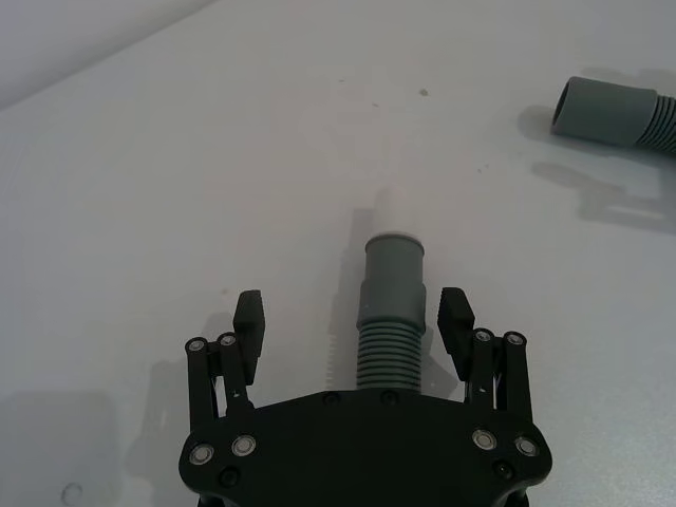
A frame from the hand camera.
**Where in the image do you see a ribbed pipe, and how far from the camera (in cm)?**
column 393, row 306, 15 cm

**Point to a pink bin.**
I don't see any pink bin in this image.

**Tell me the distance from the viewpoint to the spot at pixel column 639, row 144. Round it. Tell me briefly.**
22 cm, roughly.

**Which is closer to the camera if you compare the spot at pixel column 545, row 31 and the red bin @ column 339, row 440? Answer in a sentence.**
I'd need a view that shows the red bin, and this one doesn't.

